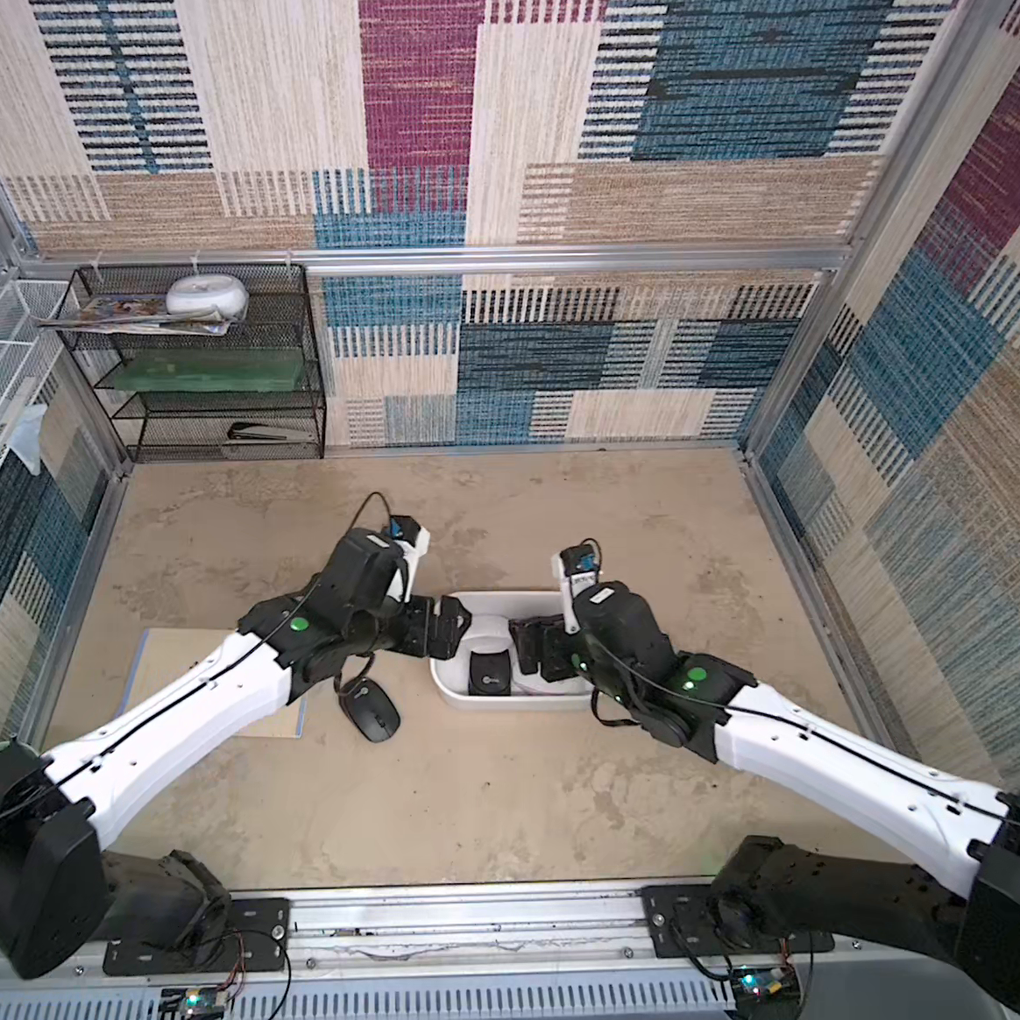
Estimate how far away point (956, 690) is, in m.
0.817
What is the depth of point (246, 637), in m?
0.553
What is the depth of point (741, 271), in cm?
100.7
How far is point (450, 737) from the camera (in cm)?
89.6
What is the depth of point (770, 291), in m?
1.027
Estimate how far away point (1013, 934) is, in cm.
40.2
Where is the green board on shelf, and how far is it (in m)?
(206, 371), 0.986 m
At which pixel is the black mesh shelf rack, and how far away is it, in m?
(211, 360), 1.100 m
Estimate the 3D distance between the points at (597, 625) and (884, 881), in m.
0.296
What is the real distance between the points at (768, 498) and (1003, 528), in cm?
47.5
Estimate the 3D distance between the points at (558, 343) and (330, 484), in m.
0.463
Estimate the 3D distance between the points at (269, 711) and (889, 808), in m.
0.457
